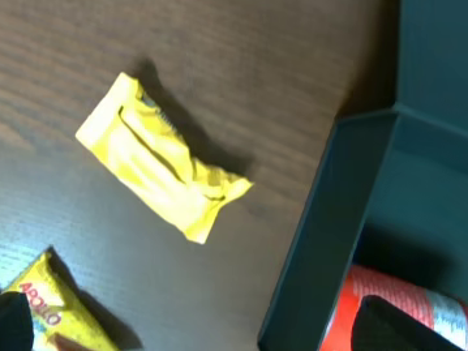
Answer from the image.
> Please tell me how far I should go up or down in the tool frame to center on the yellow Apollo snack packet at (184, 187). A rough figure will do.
down by 0.06 m
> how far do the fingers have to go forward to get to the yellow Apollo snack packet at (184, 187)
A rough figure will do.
0.17 m
